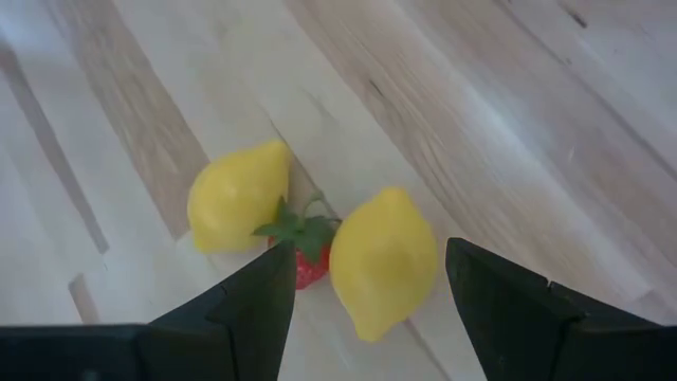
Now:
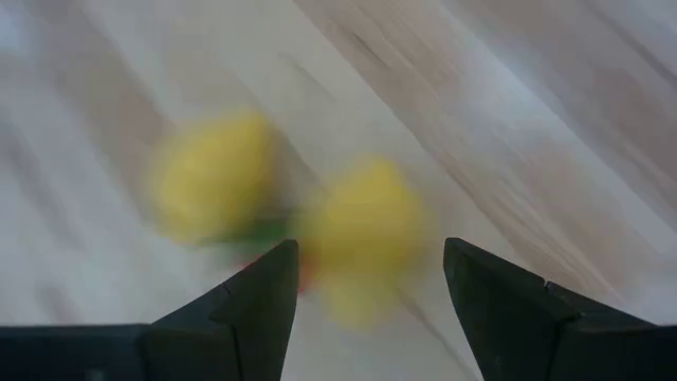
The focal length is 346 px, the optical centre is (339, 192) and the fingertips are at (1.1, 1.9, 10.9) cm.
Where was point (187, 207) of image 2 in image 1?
[217, 222]
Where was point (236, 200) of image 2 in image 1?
[257, 218]
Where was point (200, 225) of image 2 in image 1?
[226, 238]
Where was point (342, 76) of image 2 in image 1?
[356, 115]
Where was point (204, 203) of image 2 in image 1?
[229, 219]
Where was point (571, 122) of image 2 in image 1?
[552, 168]
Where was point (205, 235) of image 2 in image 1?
[229, 247]
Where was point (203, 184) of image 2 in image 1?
[229, 203]
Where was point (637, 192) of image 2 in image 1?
[607, 235]
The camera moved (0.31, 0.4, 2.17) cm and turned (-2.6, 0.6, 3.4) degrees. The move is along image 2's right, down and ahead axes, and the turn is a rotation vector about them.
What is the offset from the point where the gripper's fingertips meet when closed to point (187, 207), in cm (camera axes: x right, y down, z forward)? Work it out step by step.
Match in image 1: (217, 222)
Lens distortion: small
Without the rotation = (217, 222) rotated by (2.6, -0.6, -3.4) degrees = (215, 214)
Disparity in x = 215 - 187 = 28 px
Pixels from centre = 215 - 339 = -124 px
Depth = (focal length * move right - pixels from centre * move ahead) / disparity = (346 * 0.31 - (-124) * 2.17) / 28 = (107.26 - (-269.08)) / 28 = 376.34 / 28 = 13.4 cm
Right of the camera = (x - centre x) * depth / focal length = (187 - 339) * 13.4 / 346 = -5.9 cm
Down from the camera = (y - centre y) * depth / focal length = (207 - 192) * 13.4 / 346 = 0.6 cm
From the fingertips = (right, down, depth) - fingertips = (-5.9, 0.6, 13.4) - (1.1, 1.9, 10.9) = (-7.0, -1.3, 2.5) cm
Is that point where the fingertips would close? no
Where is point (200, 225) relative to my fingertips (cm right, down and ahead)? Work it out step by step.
Match in image 1: (226, 238)
Lens distortion: small
Without the rotation = (226, 238) rotated by (2.6, -0.6, -3.4) degrees = (225, 229)
Disparity in x = 225 - 200 = 25 px
Pixels from centre = 225 - 339 = -114 px
Depth = (focal length * move right - pixels from centre * move ahead) / disparity = (346 * 0.31 - (-114) * 2.17) / 25 = (107.26 - (-247.38)) / 25 = 354.64 / 25 = 14.2 cm
Right of the camera = (x - centre x) * depth / focal length = (200 - 339) * 14.2 / 346 = -5.7 cm
Down from the camera = (y - centre y) * depth / focal length = (225 - 192) * 14.2 / 346 = 1.4 cm
From the fingertips = (right, down, depth) - fingertips = (-5.7, 1.4, 14.2) - (1.1, 1.9, 10.9) = (-6.8, -0.5, 3.3) cm
Is that point where the fingertips would close? no
